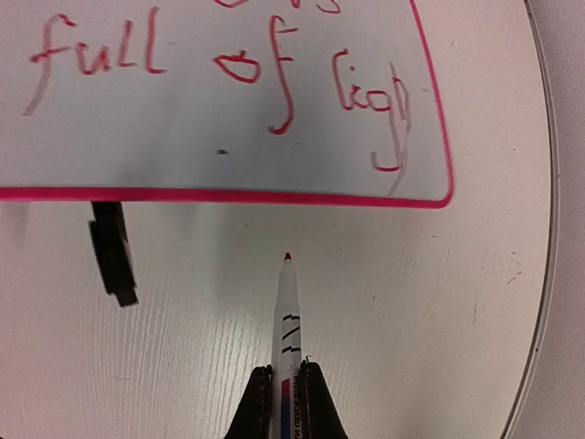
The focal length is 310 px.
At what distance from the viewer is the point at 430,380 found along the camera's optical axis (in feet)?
0.751

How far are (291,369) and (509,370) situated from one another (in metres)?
0.288

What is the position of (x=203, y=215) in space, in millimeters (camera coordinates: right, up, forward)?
(-61, 1, 227)

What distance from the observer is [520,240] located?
9.67 inches

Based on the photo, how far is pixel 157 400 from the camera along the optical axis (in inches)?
8.36

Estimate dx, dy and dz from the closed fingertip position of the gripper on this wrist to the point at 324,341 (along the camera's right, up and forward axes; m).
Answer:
(0.030, -0.042, 0.132)

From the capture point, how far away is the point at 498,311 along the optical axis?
0.782 feet

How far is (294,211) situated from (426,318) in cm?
14.0

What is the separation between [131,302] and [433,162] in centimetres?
26.0

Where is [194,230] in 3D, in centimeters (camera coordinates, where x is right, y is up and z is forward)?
(-6.8, -0.9, 22.6)

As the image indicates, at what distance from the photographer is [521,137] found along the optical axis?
25.4 cm

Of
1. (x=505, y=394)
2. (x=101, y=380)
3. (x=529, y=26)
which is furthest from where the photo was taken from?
(x=529, y=26)

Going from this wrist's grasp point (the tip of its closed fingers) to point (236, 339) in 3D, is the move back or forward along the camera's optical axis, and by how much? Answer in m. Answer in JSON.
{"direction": "forward", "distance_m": 0.128}

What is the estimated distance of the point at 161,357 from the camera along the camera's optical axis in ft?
0.709

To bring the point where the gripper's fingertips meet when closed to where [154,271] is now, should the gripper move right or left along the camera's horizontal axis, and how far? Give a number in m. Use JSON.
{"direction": "left", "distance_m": 0.099}

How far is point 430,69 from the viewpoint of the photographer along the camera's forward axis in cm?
25.0

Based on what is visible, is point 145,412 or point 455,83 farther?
point 455,83

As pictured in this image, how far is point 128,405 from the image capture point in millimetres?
210

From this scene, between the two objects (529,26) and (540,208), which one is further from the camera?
(529,26)

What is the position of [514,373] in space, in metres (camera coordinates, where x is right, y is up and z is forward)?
(0.232, -0.159, 0.235)

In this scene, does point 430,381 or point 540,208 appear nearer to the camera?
point 430,381

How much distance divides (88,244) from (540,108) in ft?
1.551

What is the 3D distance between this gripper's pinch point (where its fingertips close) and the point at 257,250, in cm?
13.9

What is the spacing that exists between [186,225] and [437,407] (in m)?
0.269

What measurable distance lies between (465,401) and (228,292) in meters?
0.243

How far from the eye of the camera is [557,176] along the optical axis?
0.267 metres

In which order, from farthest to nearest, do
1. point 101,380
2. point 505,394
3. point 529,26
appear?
1. point 529,26
2. point 505,394
3. point 101,380
